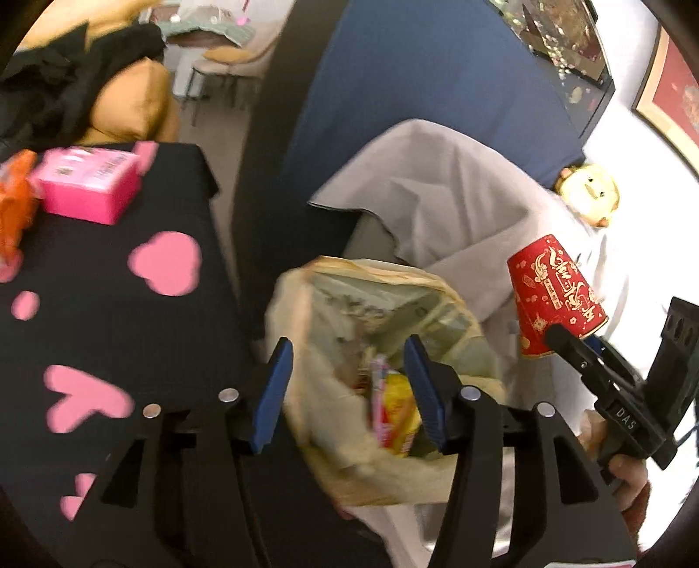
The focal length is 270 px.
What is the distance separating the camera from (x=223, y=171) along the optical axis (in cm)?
125.8

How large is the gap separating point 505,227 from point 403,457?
0.243 meters

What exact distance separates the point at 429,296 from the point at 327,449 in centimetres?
19.7

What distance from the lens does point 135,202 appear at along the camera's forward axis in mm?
213

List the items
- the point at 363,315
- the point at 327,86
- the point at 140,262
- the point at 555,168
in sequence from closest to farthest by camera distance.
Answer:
the point at 140,262, the point at 363,315, the point at 327,86, the point at 555,168

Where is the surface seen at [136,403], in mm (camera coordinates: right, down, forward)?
(-132, 78, 116)

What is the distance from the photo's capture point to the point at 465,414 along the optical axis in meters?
0.067

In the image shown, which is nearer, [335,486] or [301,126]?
[335,486]

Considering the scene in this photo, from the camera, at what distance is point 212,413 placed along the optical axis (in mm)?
64

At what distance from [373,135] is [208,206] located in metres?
0.268

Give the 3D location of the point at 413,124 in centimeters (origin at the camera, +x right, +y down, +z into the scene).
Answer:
(10.1, -23.5, 35.1)

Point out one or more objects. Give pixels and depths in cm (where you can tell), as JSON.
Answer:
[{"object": "orange wrapper", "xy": [13, 210]}, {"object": "yellow plush toy", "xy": [590, 192]}, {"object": "pink box", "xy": [88, 184]}, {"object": "black table", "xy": [109, 306]}, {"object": "yellow trash bag", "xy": [393, 306], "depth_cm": 26.6}]

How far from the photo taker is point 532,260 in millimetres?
167

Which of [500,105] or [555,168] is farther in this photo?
[555,168]

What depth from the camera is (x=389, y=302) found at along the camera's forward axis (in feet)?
0.861

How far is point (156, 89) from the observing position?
27.1cm

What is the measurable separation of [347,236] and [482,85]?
40.5 cm

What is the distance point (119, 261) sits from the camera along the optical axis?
6.61 inches
